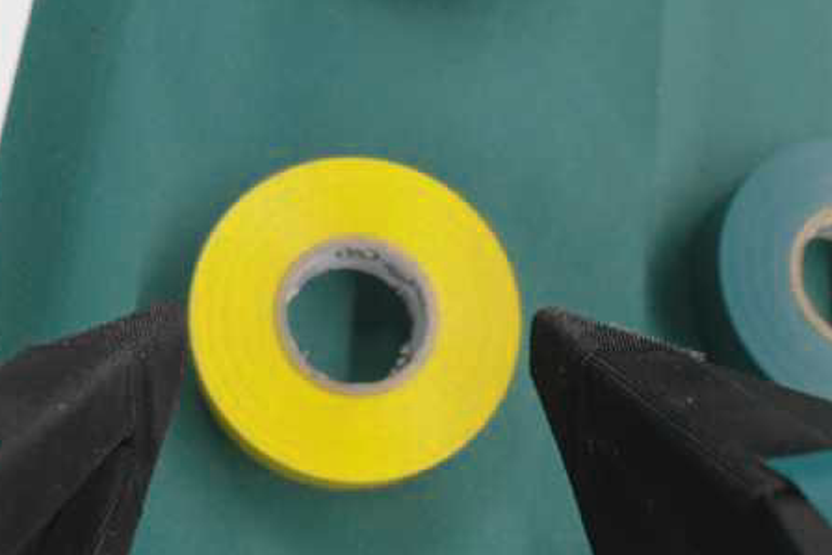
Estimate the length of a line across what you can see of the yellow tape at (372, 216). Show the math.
Physical size ≈ 7.4 cm
Edge pixels: (355, 158), (355, 487)
Size in pixels = 487 − 158 = 329 px
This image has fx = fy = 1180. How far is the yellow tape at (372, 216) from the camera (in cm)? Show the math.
Distance from the camera = focal length × physical size / size in pixels = 1180 × 7.4 / 329 = 26.5 cm
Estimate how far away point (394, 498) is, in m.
0.269
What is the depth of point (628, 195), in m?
0.297
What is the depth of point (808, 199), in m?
0.283
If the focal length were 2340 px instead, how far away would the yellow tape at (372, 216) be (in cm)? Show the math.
Distance from the camera = focal length × physical size / size in pixels = 2340 × 7.4 / 329 = 52.6 cm
